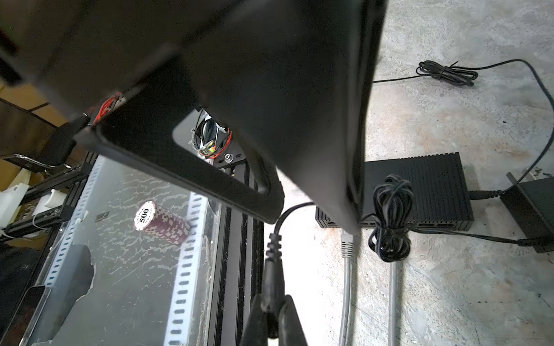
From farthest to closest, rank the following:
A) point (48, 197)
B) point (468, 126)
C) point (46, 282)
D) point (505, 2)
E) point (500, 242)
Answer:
point (48, 197)
point (46, 282)
point (505, 2)
point (468, 126)
point (500, 242)

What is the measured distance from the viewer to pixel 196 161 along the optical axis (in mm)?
79

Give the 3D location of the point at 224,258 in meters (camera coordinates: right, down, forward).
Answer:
(-0.073, 0.113, 0.316)

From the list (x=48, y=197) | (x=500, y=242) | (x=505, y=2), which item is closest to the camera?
(x=500, y=242)

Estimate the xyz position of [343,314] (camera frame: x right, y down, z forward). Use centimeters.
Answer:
(6.4, 12.8, 21.9)

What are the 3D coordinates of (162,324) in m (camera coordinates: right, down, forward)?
(-0.155, 0.193, 0.304)

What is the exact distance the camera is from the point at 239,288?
0.285 metres

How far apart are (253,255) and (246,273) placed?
2.2cm

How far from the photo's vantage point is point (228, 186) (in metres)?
0.089

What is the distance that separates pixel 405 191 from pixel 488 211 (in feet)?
0.504

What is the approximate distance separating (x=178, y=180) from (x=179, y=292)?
0.307m

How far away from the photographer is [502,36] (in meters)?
0.291

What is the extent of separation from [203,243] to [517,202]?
0.348 m

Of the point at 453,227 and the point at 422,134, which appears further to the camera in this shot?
the point at 422,134

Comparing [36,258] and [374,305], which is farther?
[36,258]

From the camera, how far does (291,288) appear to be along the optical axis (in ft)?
0.850

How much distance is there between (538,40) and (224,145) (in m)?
0.428

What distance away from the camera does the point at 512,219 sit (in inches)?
8.20

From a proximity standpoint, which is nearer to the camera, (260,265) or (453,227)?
(453,227)

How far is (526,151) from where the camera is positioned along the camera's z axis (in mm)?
227

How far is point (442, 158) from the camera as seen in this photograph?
8.99 inches

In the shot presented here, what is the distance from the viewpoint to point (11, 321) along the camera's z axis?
1.430 ft

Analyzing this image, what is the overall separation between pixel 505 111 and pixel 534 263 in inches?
5.87
